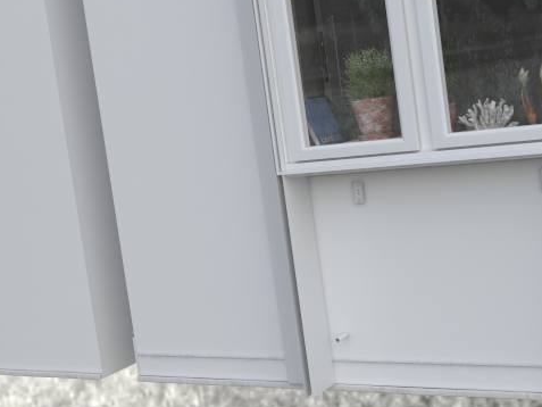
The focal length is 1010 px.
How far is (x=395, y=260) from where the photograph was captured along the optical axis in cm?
346

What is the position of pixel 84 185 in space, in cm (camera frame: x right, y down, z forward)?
(-78, -7, 424)

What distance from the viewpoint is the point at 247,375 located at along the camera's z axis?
388 cm

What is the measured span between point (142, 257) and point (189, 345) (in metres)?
0.40

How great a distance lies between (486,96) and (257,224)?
106cm

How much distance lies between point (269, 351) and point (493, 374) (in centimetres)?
88

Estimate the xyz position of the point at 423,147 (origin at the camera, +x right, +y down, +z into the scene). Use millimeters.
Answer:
(487, -180, 3208)

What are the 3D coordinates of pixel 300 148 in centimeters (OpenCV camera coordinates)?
(10, -19, 342)

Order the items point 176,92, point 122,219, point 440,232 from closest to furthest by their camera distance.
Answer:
1. point 440,232
2. point 176,92
3. point 122,219

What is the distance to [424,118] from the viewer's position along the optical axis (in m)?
3.19

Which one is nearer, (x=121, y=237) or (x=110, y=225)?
(x=121, y=237)

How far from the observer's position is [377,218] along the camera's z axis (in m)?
3.47

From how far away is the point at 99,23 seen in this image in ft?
13.0

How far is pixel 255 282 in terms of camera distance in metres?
3.78

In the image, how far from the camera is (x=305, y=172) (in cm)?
339

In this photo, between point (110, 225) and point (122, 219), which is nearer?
point (122, 219)

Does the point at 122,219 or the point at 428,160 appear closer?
the point at 428,160

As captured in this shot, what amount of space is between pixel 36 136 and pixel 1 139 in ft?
0.69

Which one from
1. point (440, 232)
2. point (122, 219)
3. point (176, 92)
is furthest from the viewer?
point (122, 219)

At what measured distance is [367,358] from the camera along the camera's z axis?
358 cm

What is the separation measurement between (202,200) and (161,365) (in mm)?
731

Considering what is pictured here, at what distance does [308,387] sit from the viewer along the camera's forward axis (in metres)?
3.56

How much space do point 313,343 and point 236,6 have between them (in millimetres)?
1227
